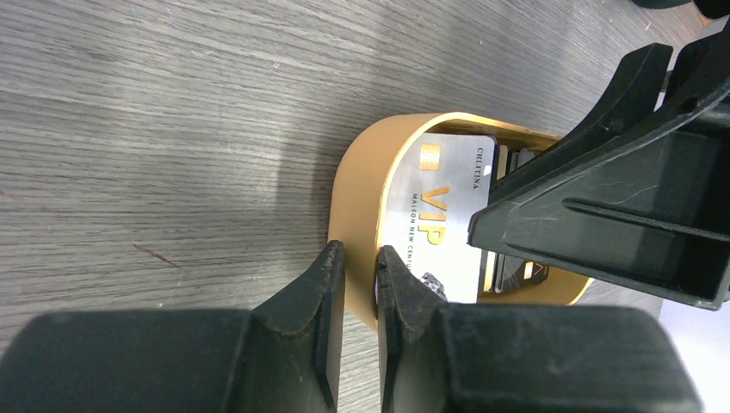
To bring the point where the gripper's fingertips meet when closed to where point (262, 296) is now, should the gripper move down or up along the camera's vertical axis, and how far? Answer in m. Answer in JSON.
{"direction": "down", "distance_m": 0.019}

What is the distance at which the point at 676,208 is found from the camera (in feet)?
0.422

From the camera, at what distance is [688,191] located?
0.127 meters

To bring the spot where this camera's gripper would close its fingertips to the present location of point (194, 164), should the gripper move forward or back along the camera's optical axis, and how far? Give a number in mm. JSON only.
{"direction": "back", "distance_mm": 20}

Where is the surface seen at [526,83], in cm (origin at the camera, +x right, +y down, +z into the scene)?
(10.8, -8.4, 24.6)

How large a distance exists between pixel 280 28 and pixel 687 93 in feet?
0.473

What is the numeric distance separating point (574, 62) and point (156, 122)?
29.1cm

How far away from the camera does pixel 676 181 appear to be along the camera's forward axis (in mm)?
127

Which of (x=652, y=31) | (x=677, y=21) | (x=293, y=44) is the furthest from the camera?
(x=677, y=21)

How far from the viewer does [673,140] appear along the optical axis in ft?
0.413

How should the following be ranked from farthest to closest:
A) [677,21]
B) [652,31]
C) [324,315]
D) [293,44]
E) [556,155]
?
1. [677,21]
2. [652,31]
3. [556,155]
4. [293,44]
5. [324,315]

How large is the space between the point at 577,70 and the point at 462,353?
12.63 inches

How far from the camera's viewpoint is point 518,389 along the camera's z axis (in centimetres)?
3.0

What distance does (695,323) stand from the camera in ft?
1.945

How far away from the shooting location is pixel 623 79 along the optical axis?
171 millimetres

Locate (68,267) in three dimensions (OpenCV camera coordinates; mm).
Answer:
(-91, 18, 112)

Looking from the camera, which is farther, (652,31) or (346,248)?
(652,31)

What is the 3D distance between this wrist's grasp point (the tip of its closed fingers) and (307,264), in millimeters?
29

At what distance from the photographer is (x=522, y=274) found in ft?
0.762

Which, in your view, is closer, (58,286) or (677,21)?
(58,286)

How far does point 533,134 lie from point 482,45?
0.226 feet

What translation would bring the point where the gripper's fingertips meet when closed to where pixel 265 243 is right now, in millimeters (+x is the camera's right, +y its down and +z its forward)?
(-38, -4, 2)

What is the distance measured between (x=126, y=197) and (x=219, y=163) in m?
0.032

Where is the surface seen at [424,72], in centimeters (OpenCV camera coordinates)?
(3.0, -6.9, 18.8)

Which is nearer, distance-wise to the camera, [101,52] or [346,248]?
[101,52]

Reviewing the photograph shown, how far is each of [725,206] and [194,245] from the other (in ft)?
0.592

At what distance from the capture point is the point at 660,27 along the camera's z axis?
0.377 m
